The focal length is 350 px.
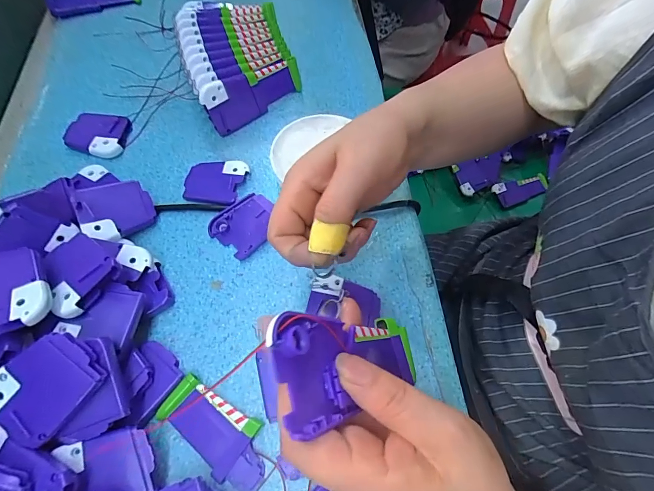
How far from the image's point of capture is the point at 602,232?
21.5 centimetres

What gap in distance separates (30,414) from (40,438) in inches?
0.61

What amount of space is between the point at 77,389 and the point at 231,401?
0.336 feet

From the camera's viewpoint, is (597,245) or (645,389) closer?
(645,389)

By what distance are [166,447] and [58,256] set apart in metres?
0.169

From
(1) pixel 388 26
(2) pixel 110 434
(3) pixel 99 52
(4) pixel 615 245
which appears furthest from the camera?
(1) pixel 388 26

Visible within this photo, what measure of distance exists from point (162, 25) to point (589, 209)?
20.94 inches

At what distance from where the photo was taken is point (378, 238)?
1.095 feet

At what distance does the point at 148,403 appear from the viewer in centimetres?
25.8

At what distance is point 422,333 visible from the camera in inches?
11.59

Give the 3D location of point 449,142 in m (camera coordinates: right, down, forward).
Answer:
(0.096, -0.081, 0.273)

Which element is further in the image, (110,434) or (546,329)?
(546,329)

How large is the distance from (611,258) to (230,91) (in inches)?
13.98

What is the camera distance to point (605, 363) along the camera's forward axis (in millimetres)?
189

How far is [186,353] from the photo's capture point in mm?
285

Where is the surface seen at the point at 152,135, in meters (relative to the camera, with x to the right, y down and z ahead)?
(-0.193, -0.121, 0.384)

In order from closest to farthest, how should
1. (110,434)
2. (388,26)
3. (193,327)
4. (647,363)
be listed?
(647,363), (110,434), (193,327), (388,26)

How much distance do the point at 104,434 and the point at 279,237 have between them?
175 millimetres

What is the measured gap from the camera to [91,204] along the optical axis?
0.307 m

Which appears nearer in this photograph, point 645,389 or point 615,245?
point 645,389

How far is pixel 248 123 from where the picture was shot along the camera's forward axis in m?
0.394

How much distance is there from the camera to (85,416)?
0.227 metres

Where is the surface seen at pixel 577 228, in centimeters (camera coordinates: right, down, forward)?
(17.0, -1.2, 23.7)
